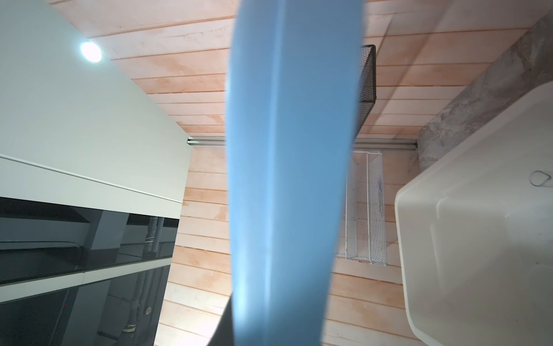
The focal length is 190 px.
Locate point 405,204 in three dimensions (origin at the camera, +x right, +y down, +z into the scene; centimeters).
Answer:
(29.7, 6.8, 40.2)

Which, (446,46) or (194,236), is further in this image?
(194,236)

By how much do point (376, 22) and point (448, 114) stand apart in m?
0.347

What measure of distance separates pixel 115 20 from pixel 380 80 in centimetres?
64.2

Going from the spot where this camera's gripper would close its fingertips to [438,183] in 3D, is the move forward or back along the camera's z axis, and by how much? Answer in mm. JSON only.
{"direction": "forward", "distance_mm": 226}

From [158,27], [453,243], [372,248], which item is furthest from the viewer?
[372,248]

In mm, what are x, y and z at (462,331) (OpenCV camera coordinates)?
(315, 238, 304)

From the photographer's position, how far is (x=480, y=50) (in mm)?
377

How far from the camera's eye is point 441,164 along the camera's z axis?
0.276m

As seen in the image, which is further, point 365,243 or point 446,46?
point 365,243

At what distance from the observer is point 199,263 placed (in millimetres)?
806

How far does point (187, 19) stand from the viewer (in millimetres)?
412

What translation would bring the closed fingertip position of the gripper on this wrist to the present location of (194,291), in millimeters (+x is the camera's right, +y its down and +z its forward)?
(-274, 409, 686)

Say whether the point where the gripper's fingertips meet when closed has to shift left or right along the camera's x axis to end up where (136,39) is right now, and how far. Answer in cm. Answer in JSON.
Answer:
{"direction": "left", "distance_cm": 31.1}

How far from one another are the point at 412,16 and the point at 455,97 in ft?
0.935

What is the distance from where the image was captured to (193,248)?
0.828 m

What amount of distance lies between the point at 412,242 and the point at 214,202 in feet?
2.308

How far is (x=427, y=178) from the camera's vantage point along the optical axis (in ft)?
1.037

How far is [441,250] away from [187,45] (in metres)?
0.684

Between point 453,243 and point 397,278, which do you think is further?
point 397,278

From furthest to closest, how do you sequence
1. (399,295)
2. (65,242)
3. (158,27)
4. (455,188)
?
(65,242) > (399,295) > (158,27) > (455,188)

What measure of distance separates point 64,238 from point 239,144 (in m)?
2.505

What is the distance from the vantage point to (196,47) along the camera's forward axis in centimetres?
47.8

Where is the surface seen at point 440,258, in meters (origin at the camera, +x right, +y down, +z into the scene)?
(0.329, 0.153, 0.357)

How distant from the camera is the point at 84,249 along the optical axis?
184.9 centimetres

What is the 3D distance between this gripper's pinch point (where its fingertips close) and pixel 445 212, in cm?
45.9

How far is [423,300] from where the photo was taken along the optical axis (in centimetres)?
34.2
